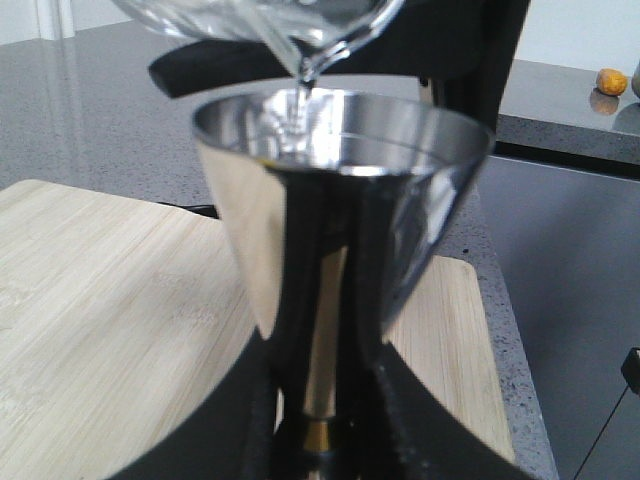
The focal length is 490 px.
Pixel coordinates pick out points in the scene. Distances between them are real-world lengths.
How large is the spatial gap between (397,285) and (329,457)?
35mm

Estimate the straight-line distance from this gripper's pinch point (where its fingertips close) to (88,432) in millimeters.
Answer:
95

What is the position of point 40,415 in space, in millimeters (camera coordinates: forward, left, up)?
(165, 93, -65)

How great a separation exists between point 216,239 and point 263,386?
0.20 m

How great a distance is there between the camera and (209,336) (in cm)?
20.7

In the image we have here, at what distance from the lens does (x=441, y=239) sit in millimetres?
84

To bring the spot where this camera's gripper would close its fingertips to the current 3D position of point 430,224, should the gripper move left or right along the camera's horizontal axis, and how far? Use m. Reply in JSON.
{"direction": "right", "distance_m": 0.017}

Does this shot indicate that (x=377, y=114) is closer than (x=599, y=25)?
Yes

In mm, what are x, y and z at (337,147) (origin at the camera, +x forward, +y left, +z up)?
(120, -4, 18)

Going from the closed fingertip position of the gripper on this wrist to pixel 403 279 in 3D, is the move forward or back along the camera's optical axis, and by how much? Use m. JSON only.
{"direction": "back", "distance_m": 0.038}

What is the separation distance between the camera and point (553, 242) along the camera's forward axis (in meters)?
0.73

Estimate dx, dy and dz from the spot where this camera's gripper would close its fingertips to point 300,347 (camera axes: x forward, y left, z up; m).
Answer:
(-0.036, 0.003, 0.012)

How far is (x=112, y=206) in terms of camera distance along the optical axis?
29.3 cm

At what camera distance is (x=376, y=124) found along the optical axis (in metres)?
0.12

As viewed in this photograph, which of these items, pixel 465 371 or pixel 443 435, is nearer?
pixel 443 435

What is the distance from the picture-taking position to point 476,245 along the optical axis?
33.7 centimetres

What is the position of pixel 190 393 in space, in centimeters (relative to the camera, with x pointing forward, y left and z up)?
(18.0, 4.7, -6.3)

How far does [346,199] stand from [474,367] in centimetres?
16.9

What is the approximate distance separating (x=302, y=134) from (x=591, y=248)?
72.8cm

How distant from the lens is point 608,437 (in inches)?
31.29

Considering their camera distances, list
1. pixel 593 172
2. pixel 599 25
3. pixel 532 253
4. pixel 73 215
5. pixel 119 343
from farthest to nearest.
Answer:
pixel 599 25, pixel 532 253, pixel 593 172, pixel 73 215, pixel 119 343

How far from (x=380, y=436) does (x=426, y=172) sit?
38 millimetres

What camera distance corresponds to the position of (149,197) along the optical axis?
348 millimetres

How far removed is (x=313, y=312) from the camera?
0.08m

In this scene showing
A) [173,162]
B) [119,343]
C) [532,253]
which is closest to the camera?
[119,343]

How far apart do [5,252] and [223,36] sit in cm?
19.6

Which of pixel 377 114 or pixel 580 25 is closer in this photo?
pixel 377 114
